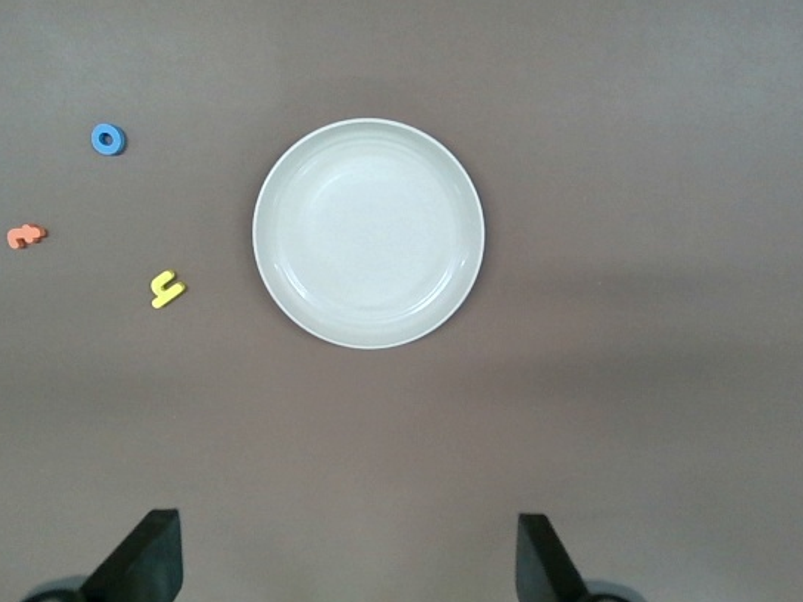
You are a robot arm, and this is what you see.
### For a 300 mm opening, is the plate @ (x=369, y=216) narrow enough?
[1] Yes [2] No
1

